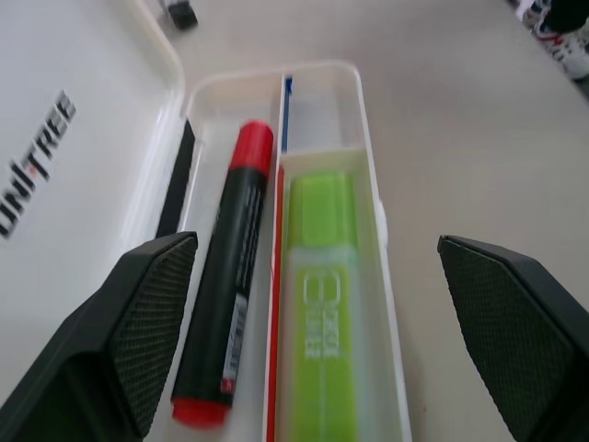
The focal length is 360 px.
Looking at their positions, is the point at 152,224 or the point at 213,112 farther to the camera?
the point at 213,112

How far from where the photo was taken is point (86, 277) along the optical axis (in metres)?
0.11

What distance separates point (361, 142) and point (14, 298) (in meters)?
0.14

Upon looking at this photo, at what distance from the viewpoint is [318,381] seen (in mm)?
105

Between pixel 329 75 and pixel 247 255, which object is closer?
pixel 247 255

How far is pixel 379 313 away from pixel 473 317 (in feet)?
0.12

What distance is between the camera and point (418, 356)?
11.0 cm

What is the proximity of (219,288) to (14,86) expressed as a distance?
3.40 inches

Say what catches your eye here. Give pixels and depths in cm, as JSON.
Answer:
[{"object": "green marker", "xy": [320, 295], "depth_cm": 12.0}]

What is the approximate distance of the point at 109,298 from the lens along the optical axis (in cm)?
6.3

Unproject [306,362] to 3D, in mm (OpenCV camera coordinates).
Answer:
(5, 42, 109)

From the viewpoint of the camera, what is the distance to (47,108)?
11.1 cm

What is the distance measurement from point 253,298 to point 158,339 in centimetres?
6.8

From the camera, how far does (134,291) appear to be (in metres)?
0.06

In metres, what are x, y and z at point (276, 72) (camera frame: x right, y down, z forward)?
(-0.008, -0.080, 0.189)

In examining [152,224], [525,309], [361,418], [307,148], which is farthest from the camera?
[307,148]

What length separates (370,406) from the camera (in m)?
0.10

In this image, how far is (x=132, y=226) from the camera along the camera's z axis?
13.1 cm
